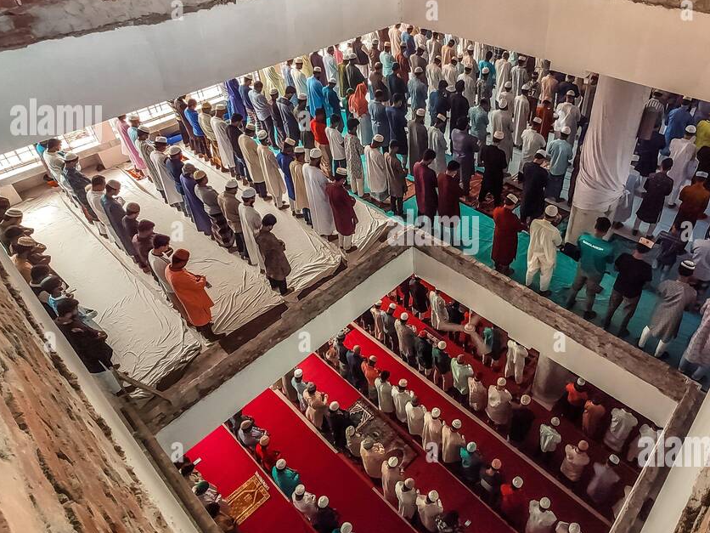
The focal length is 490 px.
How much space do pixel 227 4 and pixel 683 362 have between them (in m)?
5.77

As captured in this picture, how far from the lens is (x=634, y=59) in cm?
430

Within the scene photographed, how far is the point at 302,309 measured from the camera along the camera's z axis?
232 inches

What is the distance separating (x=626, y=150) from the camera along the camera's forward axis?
538cm

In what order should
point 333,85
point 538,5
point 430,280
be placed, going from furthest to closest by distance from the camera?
point 333,85, point 430,280, point 538,5

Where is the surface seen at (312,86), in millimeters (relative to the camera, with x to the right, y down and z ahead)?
(-661, -3124, 8693)

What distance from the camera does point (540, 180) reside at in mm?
5921

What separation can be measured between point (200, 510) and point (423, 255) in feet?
13.0

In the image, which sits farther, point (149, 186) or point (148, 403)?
point (149, 186)

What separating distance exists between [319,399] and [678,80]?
5892mm

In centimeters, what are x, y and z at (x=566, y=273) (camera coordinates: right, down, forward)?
(276, 9, 596)

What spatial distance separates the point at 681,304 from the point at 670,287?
0.63 ft

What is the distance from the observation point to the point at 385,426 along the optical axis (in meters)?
7.45

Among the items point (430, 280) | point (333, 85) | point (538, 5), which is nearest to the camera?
point (538, 5)

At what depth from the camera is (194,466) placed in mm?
7244

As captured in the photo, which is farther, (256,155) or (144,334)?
(256,155)

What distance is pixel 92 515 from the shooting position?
5.12ft

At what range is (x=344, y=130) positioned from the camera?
364 inches

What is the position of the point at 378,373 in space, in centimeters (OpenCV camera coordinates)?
(41, 166, 753)

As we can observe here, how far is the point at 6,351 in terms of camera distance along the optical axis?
207 cm

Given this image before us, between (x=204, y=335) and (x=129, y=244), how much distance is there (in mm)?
1948

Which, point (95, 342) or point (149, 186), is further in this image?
point (149, 186)

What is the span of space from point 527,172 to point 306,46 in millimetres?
3026
